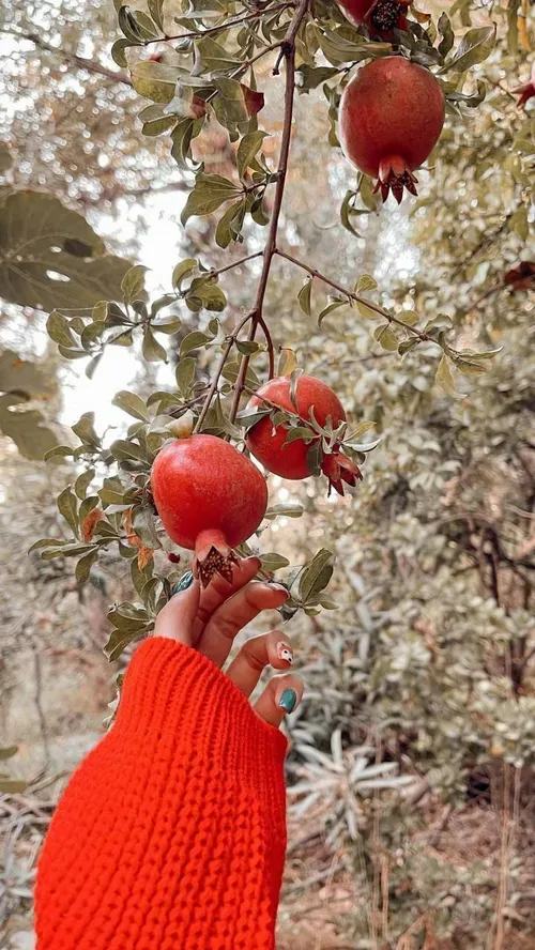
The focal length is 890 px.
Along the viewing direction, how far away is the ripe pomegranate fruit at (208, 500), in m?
Maybe 0.563 m.
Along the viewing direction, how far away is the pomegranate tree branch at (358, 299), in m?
Maybe 0.656 m.
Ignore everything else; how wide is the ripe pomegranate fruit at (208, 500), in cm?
My estimate is 7.1 cm.
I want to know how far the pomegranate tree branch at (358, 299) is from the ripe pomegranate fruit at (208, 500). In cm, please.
My estimate is 20.3 cm.
